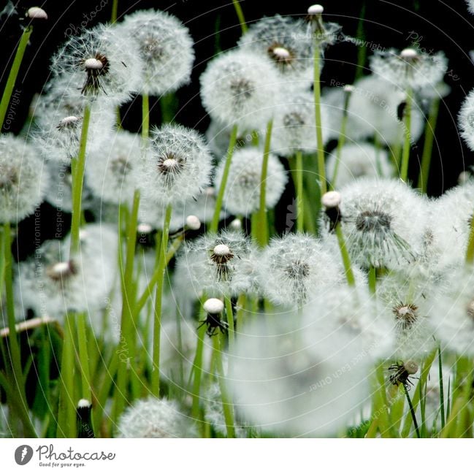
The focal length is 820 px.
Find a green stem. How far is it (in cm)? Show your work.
Pixel: (160, 304)
Opposite edges: (154, 396), (169, 204)
Span in pixels = √((169 − 154)² + (396 − 204)²) = 193 px
Real span ≈ 9.3 cm
Depth = focal length × real span / span in pixels = 820 × 9.3 / 193 = 39.5 cm
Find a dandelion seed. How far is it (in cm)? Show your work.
Pixel: (100, 64)
Opposite edges: (52, 58), (141, 70)
Span in pixels = √((141 − 52)² + (70 − 58)²) = 90 px
Real span ≈ 4.3 cm
Depth = focal length × real span / span in pixels = 820 × 4.3 / 90 = 39.2 cm
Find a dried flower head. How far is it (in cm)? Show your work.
Pixel: (381, 223)
Opposite edges: (366, 179), (397, 268)
Span in pixels = √((397 − 366)² + (268 − 179)²) = 94 px
Real span ≈ 4.5 cm
Depth = focal length × real span / span in pixels = 820 × 4.5 / 94 = 39.3 cm
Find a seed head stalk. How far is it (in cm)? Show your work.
Pixel: (318, 116)
Opposite edges: (315, 40), (321, 195)
Span in pixels = √((321 − 315)² + (195 − 40)²) = 155 px
Real span ≈ 7.7 cm
Depth = focal length × real span / span in pixels = 820 × 7.7 / 155 = 40.7 cm
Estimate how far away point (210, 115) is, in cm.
40.6
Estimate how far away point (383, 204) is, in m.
0.389
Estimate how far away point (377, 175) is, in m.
0.411
